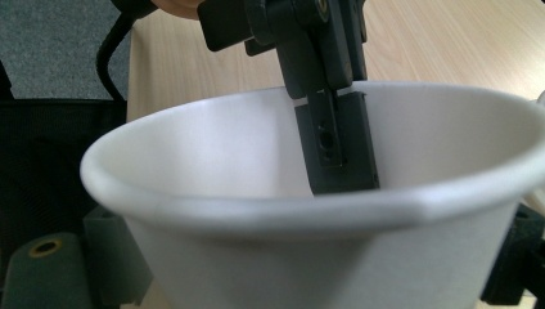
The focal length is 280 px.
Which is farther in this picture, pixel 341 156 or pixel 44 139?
pixel 44 139

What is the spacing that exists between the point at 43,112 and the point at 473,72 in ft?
1.56

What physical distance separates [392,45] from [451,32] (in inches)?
4.03

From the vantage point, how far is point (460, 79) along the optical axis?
296mm

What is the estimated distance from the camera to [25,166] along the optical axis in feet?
0.75

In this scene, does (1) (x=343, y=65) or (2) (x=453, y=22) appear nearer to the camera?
(1) (x=343, y=65)

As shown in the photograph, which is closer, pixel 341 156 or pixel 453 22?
pixel 341 156

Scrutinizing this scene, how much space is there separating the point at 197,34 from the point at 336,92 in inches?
7.37

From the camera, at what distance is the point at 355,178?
86mm

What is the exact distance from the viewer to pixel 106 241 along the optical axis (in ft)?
0.21

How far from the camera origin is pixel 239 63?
0.780ft

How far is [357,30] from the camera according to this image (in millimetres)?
114

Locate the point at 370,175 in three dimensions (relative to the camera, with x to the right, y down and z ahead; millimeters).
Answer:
(30, 6, 84)

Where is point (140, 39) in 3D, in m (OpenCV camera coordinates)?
(-0.109, -0.095, 0.230)

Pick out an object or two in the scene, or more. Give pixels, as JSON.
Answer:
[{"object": "cup", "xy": [321, 218]}]

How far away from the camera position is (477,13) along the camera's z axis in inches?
14.74

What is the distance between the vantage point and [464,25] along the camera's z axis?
1.155 feet

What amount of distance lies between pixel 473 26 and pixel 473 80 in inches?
4.30
